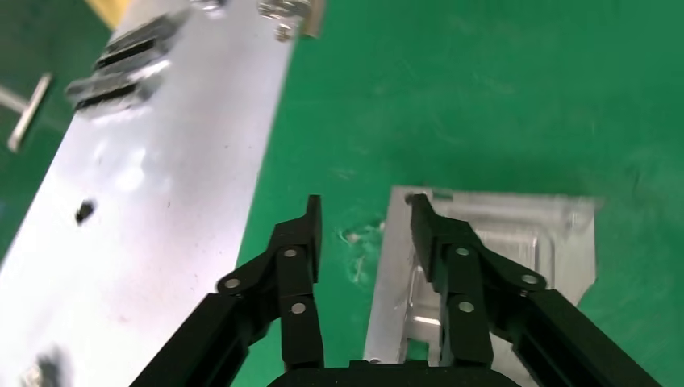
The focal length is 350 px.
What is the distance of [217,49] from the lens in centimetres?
53.4

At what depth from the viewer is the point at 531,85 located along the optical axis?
25.9 cm

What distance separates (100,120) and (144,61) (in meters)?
0.117

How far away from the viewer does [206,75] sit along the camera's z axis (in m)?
0.512

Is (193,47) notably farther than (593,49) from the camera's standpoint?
Yes

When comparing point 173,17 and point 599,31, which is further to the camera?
point 173,17

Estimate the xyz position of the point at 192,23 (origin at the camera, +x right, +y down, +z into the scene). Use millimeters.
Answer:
(-254, -295, 589)

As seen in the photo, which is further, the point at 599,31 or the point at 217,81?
the point at 217,81

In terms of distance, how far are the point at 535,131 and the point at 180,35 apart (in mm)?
574

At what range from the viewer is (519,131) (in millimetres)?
249

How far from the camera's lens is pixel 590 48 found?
0.256 m

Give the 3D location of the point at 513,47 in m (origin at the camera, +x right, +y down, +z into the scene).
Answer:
(0.135, -0.119, 0.276)

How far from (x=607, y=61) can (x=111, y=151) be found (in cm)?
57.5

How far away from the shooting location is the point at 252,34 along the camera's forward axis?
52.0cm

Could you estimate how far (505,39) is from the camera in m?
0.281

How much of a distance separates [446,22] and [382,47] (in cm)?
5.8

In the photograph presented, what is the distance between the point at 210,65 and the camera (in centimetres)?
51.8

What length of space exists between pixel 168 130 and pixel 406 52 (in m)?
0.344

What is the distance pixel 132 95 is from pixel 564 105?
553mm

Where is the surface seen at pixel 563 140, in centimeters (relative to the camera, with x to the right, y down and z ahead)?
(15.0, -3.9, 23.7)

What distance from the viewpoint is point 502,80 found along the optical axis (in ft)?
0.880
